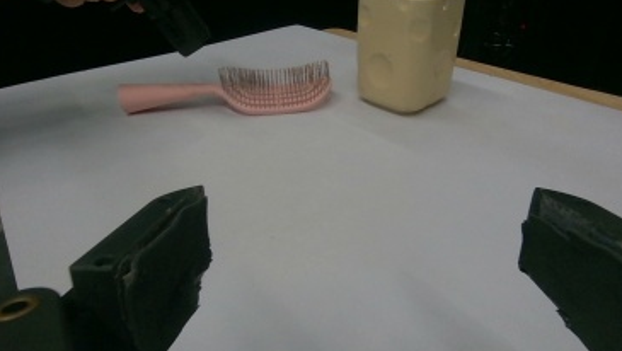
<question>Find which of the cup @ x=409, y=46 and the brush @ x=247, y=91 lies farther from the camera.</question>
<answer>the brush</answer>
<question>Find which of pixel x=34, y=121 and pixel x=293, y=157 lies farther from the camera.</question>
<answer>pixel x=34, y=121</answer>
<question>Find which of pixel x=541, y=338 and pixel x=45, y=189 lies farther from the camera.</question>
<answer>pixel x=45, y=189</answer>
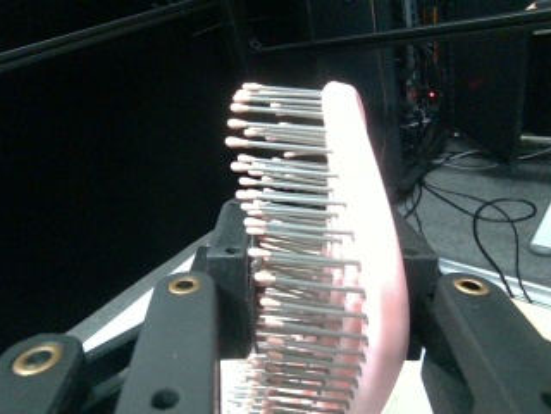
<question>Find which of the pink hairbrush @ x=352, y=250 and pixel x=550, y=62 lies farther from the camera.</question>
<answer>pixel x=550, y=62</answer>
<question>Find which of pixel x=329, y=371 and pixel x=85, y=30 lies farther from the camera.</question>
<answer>pixel x=85, y=30</answer>
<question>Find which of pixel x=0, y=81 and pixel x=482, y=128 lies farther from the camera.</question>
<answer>pixel x=482, y=128</answer>
